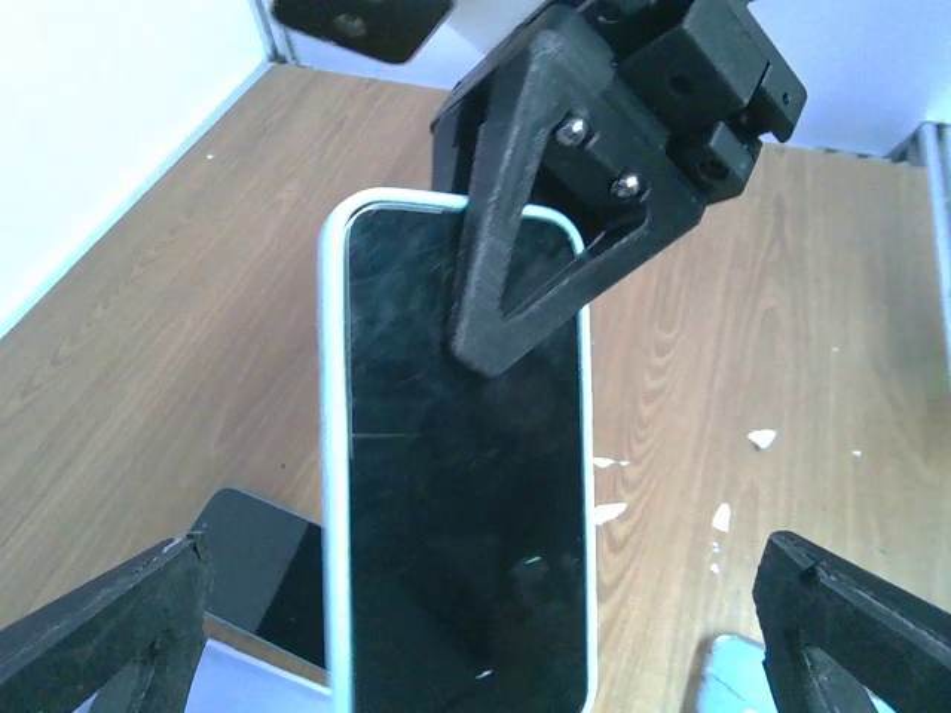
Q: How far from the camera would you say the phone at pixel [461, 597] is? Use a full sentence.
A: The phone at pixel [461, 597] lies at roughly 152 mm from the camera.
Q: wrist cam: the phone at pixel [461, 597] above or below the jaws' center line, how far
Use a full sentence.
A: In the tool frame, the up-or-down offset from the tool line to the phone at pixel [461, 597] is 49 mm down.
Q: How far should the hand move laterally to line up with the phone at pixel [461, 597]? Use a full sentence.
A: Measured sideways from the fingers, the position of the phone at pixel [461, 597] is 4 mm to the left.
